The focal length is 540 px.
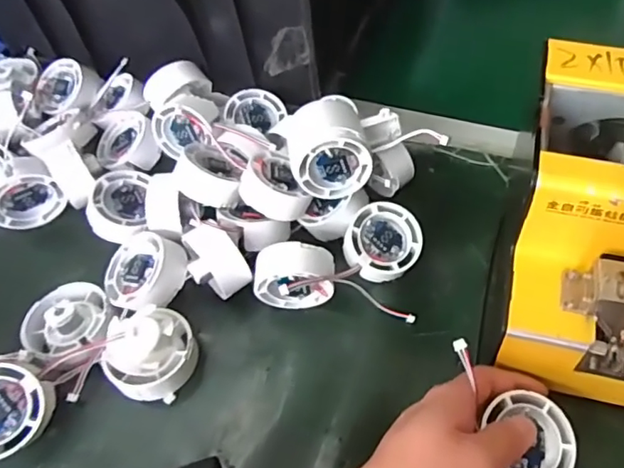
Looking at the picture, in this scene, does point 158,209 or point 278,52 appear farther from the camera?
point 278,52

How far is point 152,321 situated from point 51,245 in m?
0.173

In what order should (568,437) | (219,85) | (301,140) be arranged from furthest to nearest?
(219,85)
(301,140)
(568,437)

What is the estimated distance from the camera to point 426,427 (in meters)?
0.270

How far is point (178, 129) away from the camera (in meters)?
0.471

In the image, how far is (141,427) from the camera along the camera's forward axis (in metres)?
0.379

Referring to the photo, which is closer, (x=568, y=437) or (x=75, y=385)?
(x=568, y=437)

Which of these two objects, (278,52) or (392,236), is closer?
(392,236)

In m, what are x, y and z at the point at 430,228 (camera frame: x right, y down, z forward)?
(0.096, -0.005, 0.426)

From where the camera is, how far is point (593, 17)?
4.031 feet

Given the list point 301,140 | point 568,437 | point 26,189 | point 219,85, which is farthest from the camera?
point 219,85

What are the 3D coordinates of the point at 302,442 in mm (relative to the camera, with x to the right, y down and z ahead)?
(-3, 126, 348)

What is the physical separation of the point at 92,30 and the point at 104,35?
12mm

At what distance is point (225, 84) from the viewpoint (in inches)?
20.56

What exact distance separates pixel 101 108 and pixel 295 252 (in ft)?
0.859

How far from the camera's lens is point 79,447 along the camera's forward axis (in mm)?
380

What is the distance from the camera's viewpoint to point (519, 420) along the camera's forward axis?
30.0 cm

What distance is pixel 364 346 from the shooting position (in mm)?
380

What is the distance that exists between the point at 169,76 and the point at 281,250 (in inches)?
8.07

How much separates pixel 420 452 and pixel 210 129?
30.2 centimetres

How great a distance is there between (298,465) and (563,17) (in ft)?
4.340

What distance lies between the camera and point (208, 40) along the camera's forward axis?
49.0 cm

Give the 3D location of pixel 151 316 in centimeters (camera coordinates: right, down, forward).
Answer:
(-10.0, 5.2, 37.8)
